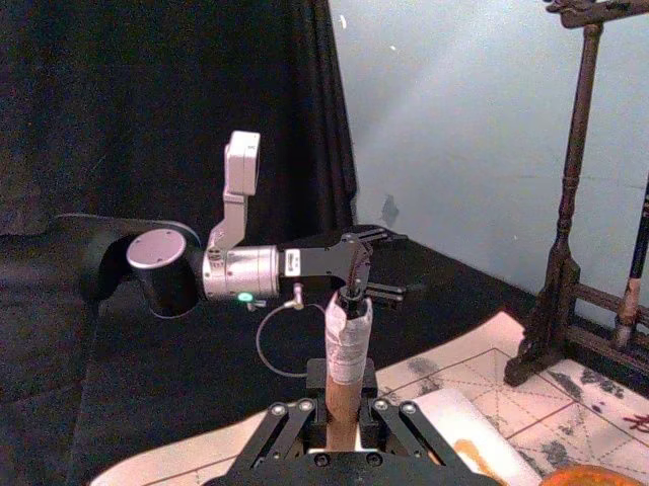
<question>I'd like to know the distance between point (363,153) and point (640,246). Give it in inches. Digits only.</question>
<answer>26.9</answer>
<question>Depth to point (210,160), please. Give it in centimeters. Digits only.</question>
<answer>91.4</answer>
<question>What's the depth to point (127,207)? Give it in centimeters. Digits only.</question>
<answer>86.6</answer>
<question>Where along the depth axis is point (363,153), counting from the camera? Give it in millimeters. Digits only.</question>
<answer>938</answer>
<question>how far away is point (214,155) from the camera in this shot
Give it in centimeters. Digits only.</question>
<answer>91.5</answer>
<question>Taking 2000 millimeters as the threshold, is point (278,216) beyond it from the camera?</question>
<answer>Nope</answer>
